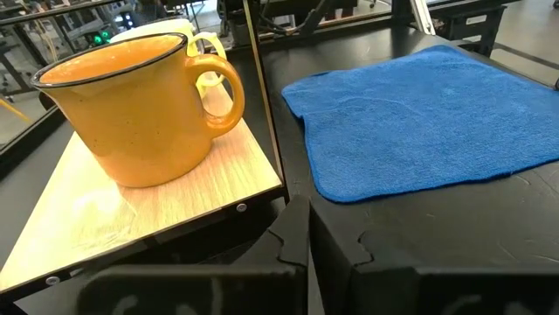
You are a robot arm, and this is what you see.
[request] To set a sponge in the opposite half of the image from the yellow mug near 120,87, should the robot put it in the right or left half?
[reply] Right.
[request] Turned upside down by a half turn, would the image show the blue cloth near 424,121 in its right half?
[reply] No.
